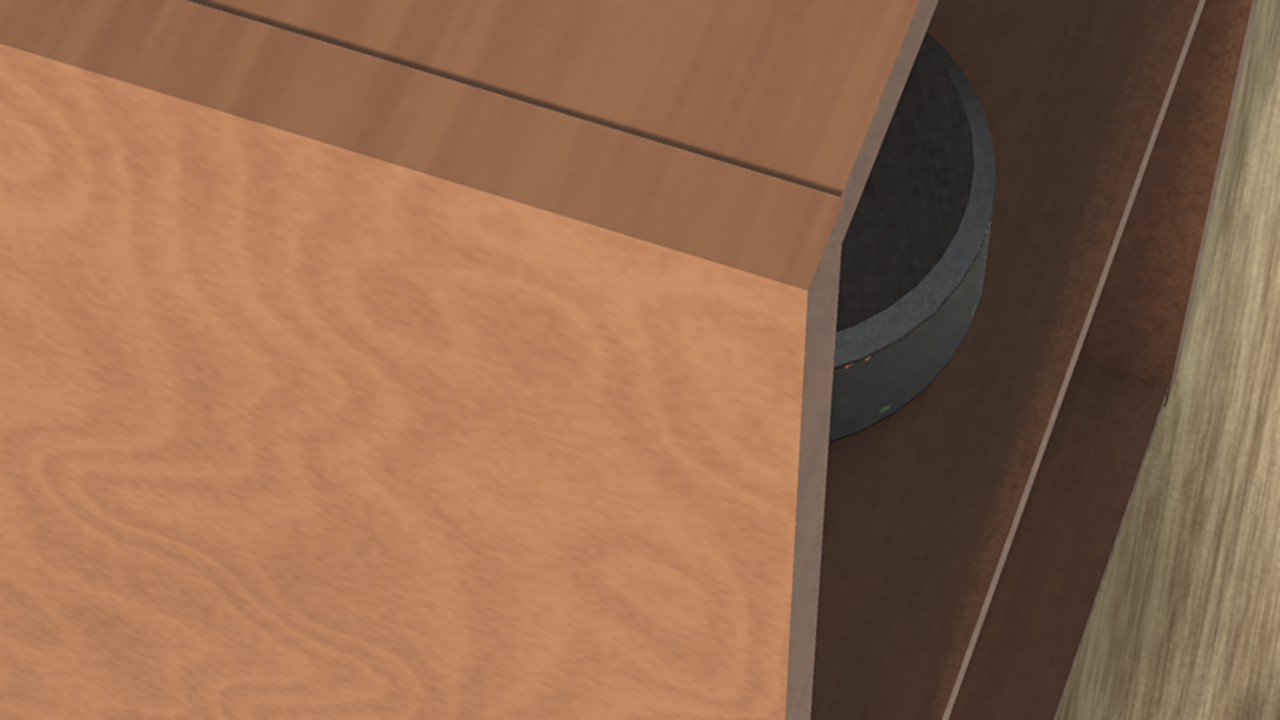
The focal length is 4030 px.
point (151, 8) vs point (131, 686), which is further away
Point (131, 686) is the more distant one.
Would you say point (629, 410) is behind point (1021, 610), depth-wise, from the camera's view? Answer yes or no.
no
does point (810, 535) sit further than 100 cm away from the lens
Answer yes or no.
no
